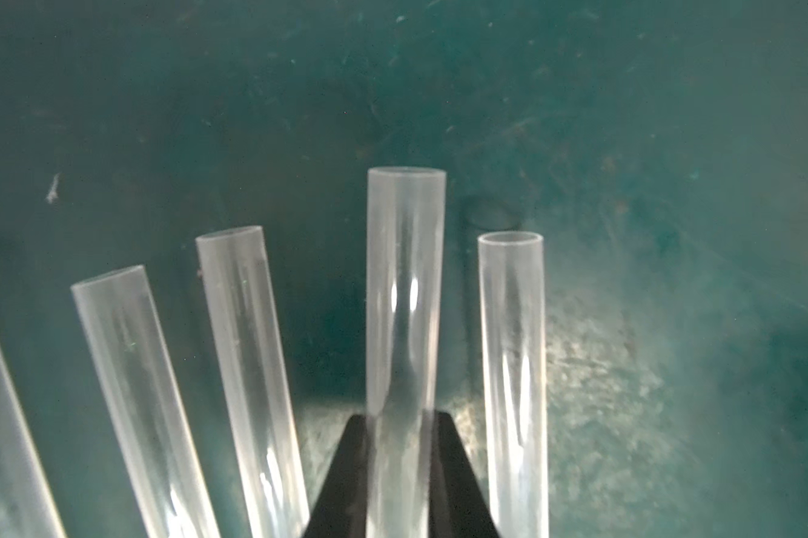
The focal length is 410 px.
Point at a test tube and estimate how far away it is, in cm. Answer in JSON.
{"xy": [400, 371], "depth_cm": 10.4}
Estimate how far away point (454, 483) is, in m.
0.070
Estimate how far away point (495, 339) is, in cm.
10.6
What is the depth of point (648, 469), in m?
0.111
